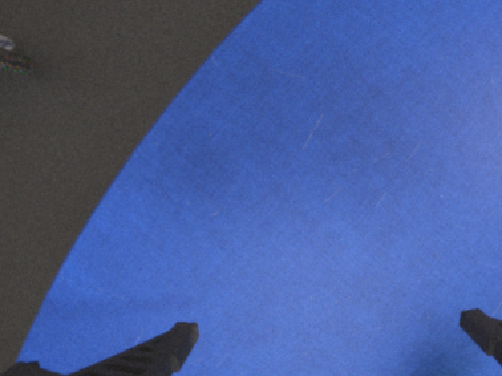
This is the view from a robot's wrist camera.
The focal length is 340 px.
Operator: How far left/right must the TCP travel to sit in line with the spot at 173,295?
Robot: Around 0.093 m to the left.
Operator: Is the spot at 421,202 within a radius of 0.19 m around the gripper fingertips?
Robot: Yes.
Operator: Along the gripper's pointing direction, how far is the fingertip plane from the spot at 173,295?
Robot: 0.073 m more.
